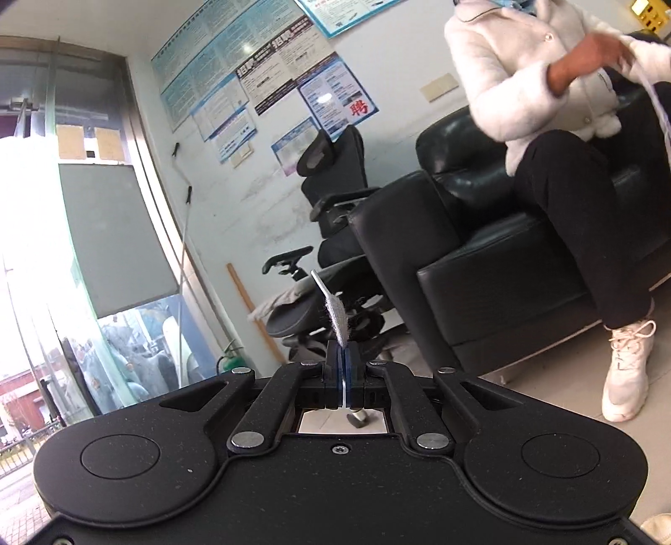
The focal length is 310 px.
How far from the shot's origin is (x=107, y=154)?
1.49 meters

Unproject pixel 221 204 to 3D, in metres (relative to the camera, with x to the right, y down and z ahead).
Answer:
(-0.768, -0.463, 1.837)

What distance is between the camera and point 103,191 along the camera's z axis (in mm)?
1374

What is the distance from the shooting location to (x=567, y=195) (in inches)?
15.83

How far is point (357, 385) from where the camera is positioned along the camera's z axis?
10.1 centimetres

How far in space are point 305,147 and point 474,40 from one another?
1157mm

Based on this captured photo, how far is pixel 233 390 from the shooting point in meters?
0.08

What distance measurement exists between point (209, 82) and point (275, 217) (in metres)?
1.10

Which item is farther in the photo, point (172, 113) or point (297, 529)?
point (172, 113)

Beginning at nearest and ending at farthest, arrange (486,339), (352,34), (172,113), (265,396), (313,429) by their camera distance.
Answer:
(265,396)
(486,339)
(313,429)
(352,34)
(172,113)

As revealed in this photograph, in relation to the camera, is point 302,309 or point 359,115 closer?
point 302,309

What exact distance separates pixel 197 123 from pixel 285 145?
0.75 m

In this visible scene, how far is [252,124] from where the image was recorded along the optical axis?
5.390 feet

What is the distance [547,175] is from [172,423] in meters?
0.56

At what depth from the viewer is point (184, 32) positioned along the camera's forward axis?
65.23 inches

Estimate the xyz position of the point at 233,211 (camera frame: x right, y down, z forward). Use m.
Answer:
(-0.678, -0.409, 1.820)

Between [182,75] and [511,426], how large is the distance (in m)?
2.59

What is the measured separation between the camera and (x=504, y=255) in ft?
1.83

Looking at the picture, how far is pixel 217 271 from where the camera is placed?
71.81 inches

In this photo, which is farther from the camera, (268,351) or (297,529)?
(268,351)

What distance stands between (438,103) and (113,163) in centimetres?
193.0

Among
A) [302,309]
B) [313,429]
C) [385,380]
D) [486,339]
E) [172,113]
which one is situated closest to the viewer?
[385,380]

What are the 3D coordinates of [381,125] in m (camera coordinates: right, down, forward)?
(0.179, -0.746, 1.401)
